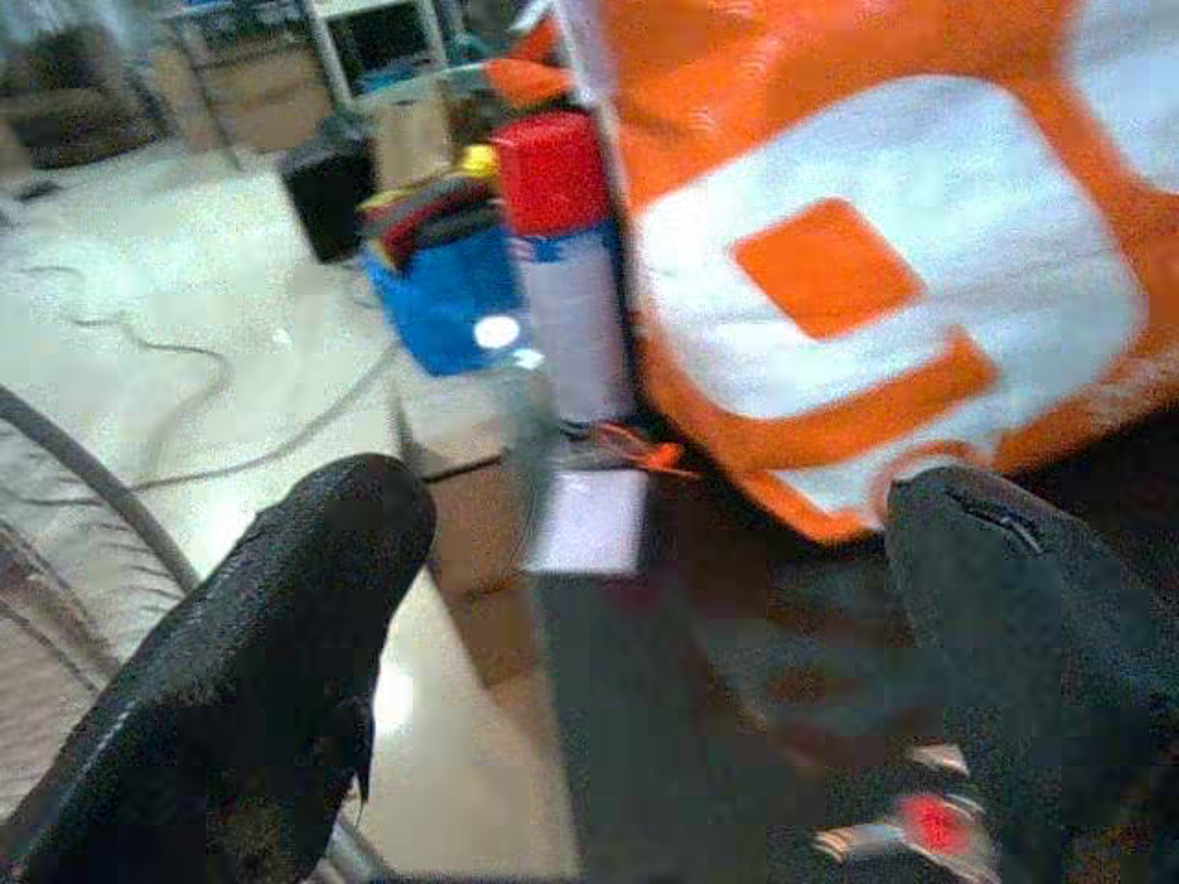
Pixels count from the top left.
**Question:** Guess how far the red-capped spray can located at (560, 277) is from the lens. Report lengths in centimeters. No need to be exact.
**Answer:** I'd estimate 43 centimeters.

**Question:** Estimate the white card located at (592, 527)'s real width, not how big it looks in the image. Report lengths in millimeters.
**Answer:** Roughly 66 millimeters.

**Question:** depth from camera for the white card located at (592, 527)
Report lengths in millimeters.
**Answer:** Close to 439 millimeters.

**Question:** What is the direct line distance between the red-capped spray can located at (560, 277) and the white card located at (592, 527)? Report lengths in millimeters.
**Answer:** Estimated: 147 millimeters.

